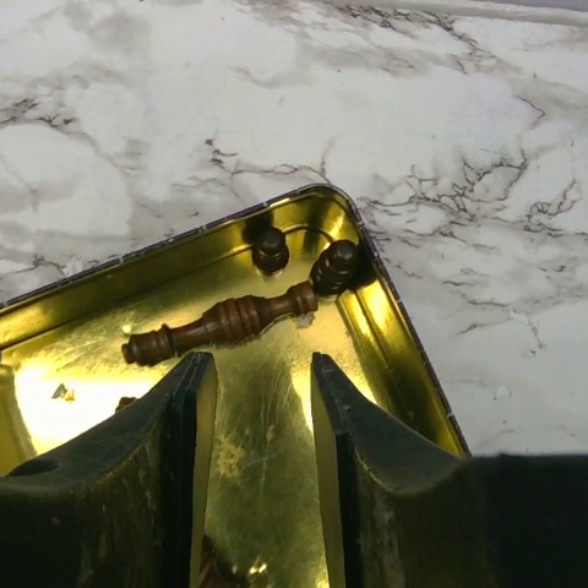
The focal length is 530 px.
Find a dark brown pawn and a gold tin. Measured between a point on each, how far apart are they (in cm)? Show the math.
Dark brown pawn: at (336, 266), depth ≈ 19.7 cm
Gold tin: at (0, 385), depth ≈ 21.8 cm
Difference across the image ≈ 14.4 cm
Depth difference = 21.8 - 19.7 = 2.1 cm
Distance = sqrt(difference across the image^2 + depth difference^2) = sqrt(14.4^2 + 2.1^2) = 14.6 cm
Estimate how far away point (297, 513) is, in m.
0.213
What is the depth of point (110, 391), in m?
0.220
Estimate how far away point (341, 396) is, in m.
0.106
